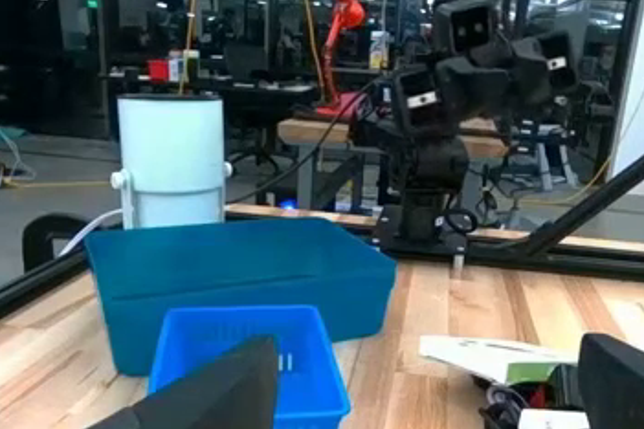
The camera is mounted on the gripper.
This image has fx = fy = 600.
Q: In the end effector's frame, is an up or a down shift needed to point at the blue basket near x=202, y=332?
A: down
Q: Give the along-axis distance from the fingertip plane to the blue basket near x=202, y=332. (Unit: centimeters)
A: about 30.8 centimeters
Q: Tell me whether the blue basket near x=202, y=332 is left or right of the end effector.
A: left
